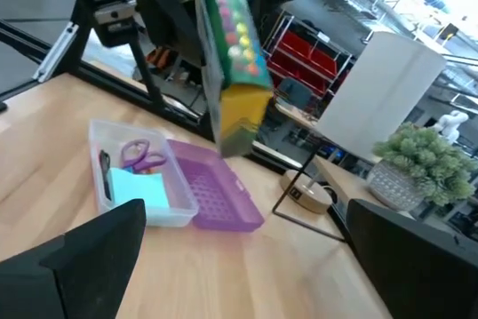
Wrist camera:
(1) How far forward is the purple-handled scissors at 139,155, measured from the fingertips along where the gripper points? Answer in centimeters. Number only.
Solution: 35.0
(2) Which way to the purple-handled scissors at 139,155 from the tool tip, left or right?
Solution: left
